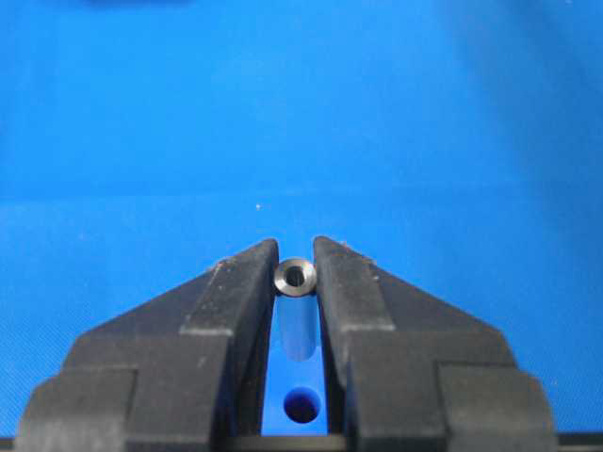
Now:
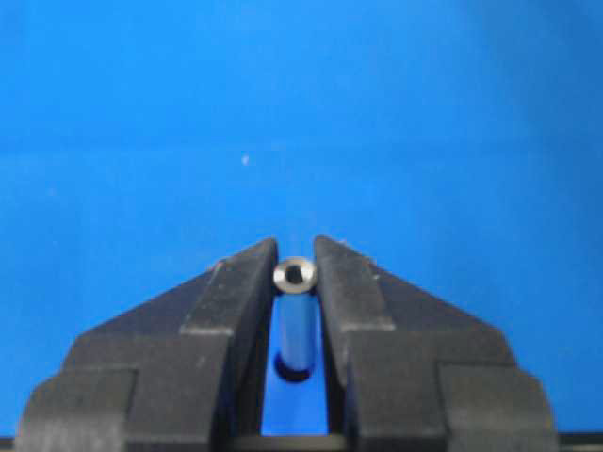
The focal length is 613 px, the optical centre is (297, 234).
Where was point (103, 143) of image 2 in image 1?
[127, 189]
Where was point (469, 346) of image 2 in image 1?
on the gripper
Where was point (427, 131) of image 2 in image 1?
[429, 177]
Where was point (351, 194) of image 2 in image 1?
[357, 239]
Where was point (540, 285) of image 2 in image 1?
[532, 328]
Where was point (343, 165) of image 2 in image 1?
[350, 210]
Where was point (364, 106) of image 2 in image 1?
[370, 152]
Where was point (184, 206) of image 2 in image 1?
[202, 250]
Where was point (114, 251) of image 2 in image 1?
[138, 294]
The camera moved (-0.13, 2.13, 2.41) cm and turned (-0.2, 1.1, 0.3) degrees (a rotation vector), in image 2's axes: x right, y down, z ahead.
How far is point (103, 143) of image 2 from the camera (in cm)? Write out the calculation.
Same point in image 1: (127, 189)
Lens distortion: small
Corrected for the turn = (127, 189) rotated by (0.2, -1.1, -0.3) degrees = (114, 188)
Parallax in y = 188 - 143 = 45 px
Pixels from centre = 188 - 234 = -46 px
Depth = (focal length × move down - pixels from centre × move ahead) / parallax = (613 × 2.13 - (-46) × 2.41) / 45 = (1305.69 - (-110.86)) / 45 = 1416.55 / 45 = 31.5 cm
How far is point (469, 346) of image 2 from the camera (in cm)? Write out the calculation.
Same point in image 1: it moves with the camera, so can't triangulate
Depth by eye ≈ 8.2 cm
